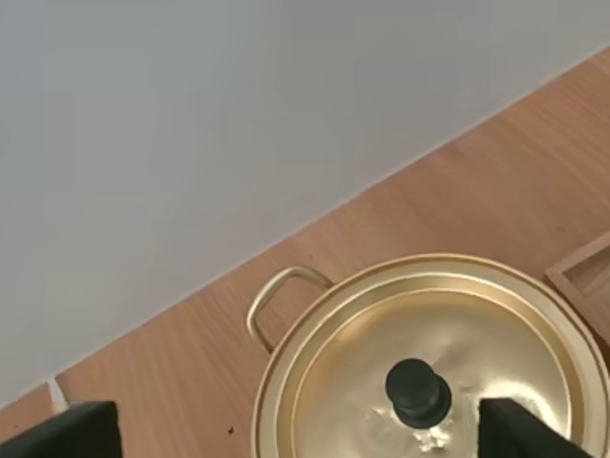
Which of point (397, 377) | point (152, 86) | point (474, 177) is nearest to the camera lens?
point (397, 377)

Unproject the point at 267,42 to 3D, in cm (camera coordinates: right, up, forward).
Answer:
(-2.0, 10.4, 36.3)

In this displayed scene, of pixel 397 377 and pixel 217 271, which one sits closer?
pixel 397 377

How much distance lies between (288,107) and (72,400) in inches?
10.14

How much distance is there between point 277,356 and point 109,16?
0.187 meters

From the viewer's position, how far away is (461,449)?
0.269 meters

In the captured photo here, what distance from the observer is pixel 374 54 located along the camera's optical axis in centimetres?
39.7

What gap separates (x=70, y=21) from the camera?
0.312 metres

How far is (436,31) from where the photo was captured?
40.5cm

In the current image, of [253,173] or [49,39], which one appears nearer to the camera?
[49,39]

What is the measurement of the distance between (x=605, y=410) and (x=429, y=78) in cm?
25.3

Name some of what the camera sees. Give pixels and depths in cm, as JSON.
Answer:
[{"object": "lid", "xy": [484, 371], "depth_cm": 28.7}]

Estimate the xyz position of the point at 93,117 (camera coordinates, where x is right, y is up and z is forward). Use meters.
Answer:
(-0.112, 0.059, 0.351)

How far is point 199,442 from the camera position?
0.402 metres

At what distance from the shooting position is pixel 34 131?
13.50 inches

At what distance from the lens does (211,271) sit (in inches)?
18.51

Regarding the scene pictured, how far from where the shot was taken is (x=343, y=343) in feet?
1.076

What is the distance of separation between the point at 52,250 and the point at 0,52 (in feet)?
0.435
